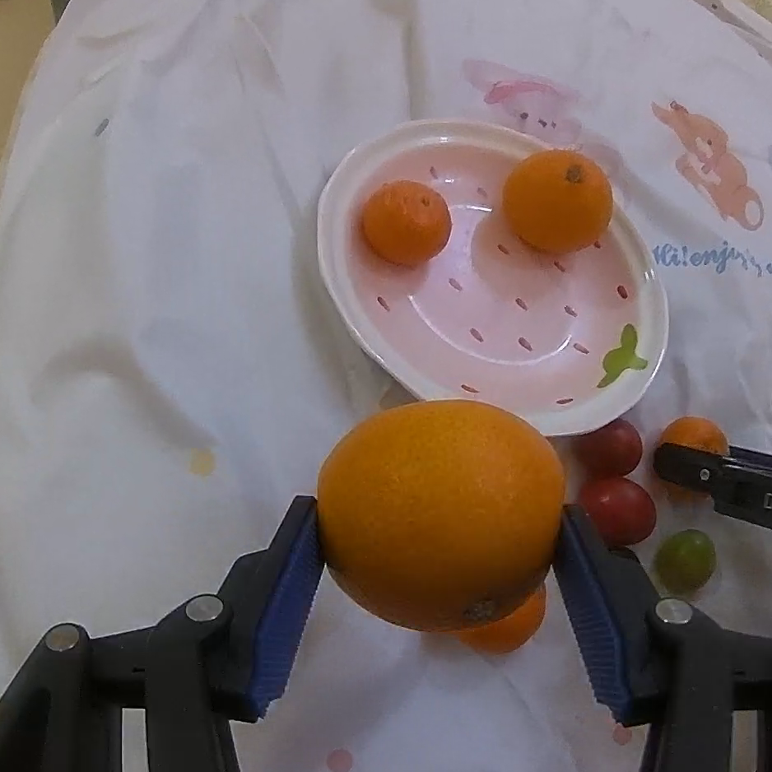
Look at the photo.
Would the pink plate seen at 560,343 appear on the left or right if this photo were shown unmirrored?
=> right
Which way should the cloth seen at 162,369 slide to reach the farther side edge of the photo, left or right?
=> right
